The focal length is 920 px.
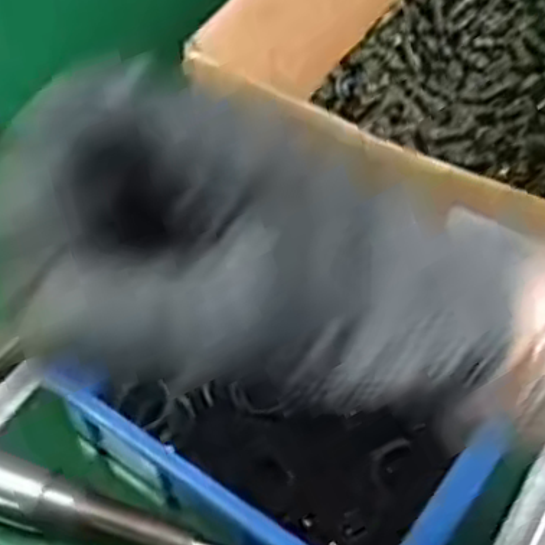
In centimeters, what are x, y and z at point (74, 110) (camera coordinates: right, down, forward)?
(-4.7, -3.9, 22.2)

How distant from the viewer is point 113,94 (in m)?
0.22

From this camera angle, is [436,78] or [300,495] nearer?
[300,495]

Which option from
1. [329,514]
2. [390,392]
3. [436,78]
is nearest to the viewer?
[390,392]

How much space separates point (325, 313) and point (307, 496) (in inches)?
9.32

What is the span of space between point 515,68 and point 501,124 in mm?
70

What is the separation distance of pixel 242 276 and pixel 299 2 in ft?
1.16

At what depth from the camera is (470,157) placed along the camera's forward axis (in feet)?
1.87

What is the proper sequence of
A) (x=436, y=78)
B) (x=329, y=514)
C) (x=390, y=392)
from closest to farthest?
(x=390, y=392)
(x=329, y=514)
(x=436, y=78)

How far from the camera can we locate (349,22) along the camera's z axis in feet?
1.98

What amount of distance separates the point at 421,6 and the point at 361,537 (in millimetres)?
417

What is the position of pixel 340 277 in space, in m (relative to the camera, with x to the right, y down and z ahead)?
(0.016, 0.001, 0.211)

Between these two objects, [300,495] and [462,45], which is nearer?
[300,495]

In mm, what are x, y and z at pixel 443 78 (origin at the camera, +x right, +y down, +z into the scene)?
(120, -136, 640)

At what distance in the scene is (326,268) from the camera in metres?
0.21

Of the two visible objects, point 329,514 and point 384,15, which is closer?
point 329,514

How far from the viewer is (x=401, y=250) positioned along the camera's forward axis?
21.5cm

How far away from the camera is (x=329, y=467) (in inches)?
16.76

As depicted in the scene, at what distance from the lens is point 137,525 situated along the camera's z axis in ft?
1.43

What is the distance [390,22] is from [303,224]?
0.50 metres

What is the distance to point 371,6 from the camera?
2.082 ft

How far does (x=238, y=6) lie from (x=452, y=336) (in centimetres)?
28.7

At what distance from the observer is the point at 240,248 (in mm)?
205
